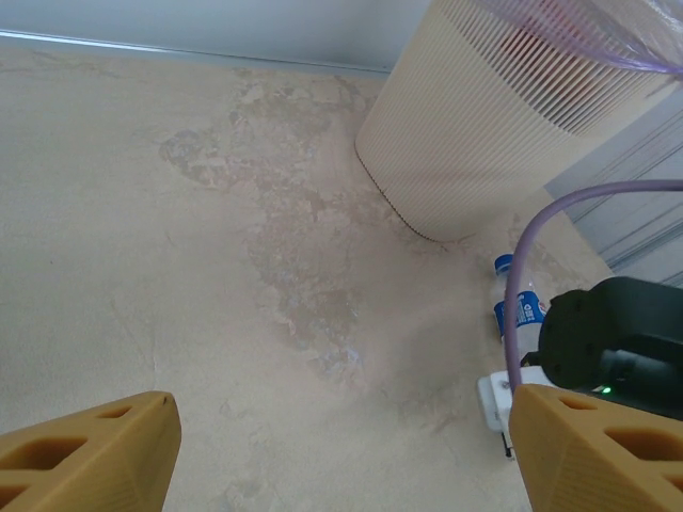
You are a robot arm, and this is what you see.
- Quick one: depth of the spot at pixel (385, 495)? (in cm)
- 32.3 centimeters
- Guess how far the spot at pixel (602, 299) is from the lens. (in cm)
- 21.9 centimeters
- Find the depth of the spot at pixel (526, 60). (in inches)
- 13.9 inches
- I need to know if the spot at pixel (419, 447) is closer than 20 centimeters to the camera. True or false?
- false
